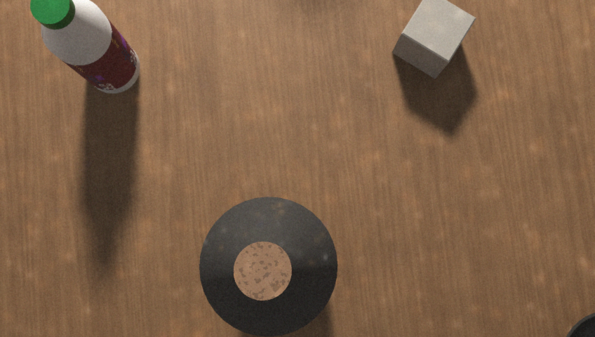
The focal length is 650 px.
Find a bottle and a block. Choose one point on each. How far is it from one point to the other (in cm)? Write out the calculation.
Bottle: at (87, 43), depth: about 53.0 cm
Block: at (433, 36), depth: about 60.6 cm
Offset across the image: about 30.0 cm
Depth offset = 60.6 - 53.0 = 7.6 cm
Straight-line distance = sqrt(offset across the image^2 + depth offset^2) = sqrt(30.0^2 + 7.6^2) = 30.9 cm
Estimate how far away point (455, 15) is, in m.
0.61
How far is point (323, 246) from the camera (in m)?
0.40
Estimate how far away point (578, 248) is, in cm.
64.5
